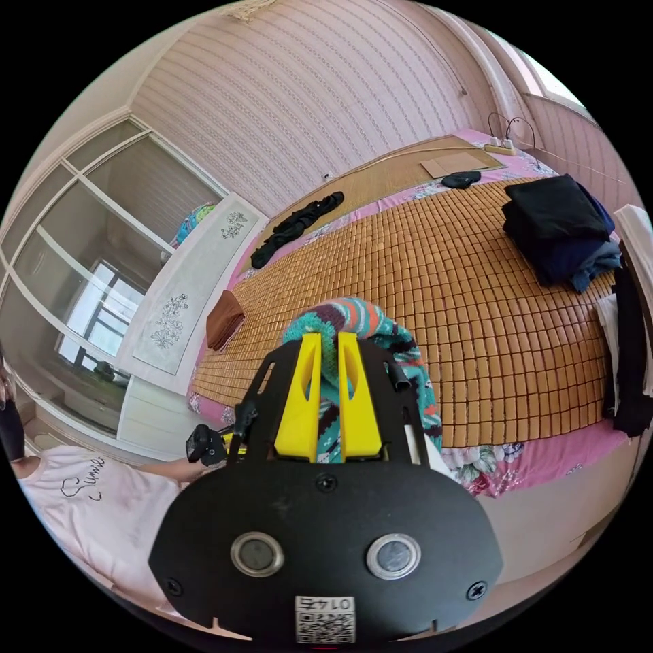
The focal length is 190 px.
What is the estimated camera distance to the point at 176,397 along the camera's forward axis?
1062 mm

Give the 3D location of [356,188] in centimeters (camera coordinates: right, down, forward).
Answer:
(18.7, -90.9, 97.5)

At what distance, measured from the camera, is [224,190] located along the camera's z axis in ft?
4.856

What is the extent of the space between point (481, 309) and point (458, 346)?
0.100 metres

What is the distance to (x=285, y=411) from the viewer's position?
71mm

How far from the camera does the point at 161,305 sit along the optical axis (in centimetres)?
100.4

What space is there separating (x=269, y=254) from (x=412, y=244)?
934mm

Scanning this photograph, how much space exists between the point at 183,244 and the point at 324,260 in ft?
4.092

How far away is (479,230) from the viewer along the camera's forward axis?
1.258 ft

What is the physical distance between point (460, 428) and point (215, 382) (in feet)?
3.188

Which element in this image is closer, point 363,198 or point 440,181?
point 440,181

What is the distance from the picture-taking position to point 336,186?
3.876 feet

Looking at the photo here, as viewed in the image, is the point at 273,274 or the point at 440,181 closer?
the point at 440,181

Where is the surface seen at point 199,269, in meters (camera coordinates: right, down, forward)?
(-0.983, -0.497, 1.237)

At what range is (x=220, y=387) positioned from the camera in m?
0.776

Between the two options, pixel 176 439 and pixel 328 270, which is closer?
pixel 328 270

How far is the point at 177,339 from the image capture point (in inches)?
41.97

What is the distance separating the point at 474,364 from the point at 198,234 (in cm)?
186.3

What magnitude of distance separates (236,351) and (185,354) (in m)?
0.607

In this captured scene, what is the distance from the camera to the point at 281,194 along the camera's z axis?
1.561 meters

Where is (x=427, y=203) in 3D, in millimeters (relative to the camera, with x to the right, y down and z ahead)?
(382, -492, 555)

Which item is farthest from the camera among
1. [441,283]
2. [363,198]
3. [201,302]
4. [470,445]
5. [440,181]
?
[201,302]

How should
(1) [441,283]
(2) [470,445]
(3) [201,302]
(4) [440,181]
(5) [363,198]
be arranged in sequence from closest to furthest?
(2) [470,445] → (1) [441,283] → (4) [440,181] → (5) [363,198] → (3) [201,302]
